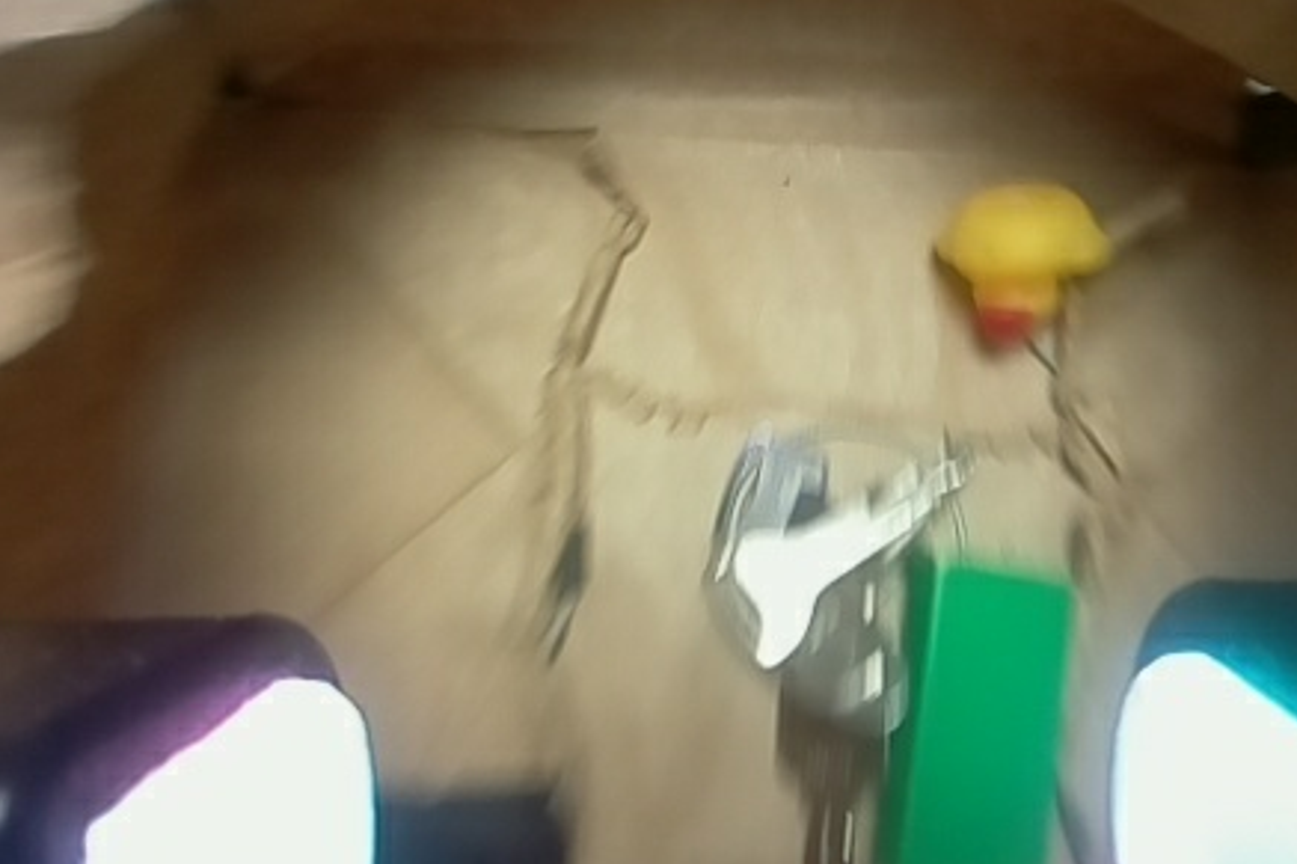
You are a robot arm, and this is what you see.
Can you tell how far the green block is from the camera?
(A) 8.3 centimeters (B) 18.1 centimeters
(B) 18.1 centimeters
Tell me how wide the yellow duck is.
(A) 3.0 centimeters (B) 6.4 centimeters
(A) 3.0 centimeters
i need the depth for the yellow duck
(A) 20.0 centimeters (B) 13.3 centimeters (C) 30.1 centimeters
(A) 20.0 centimeters
